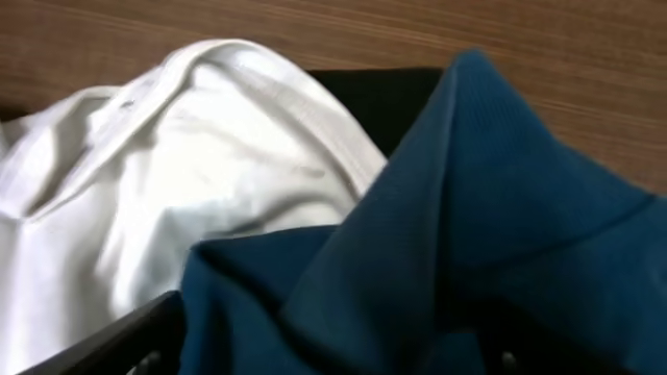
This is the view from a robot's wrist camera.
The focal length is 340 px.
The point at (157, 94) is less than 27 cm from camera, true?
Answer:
yes
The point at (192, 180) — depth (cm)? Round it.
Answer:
About 13 cm.
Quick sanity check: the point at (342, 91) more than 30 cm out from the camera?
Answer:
no
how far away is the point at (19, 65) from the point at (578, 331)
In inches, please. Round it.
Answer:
They're about 11 in apart.
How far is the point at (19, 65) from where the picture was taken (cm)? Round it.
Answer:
16 cm.
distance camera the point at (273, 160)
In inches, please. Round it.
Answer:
5 in or so.
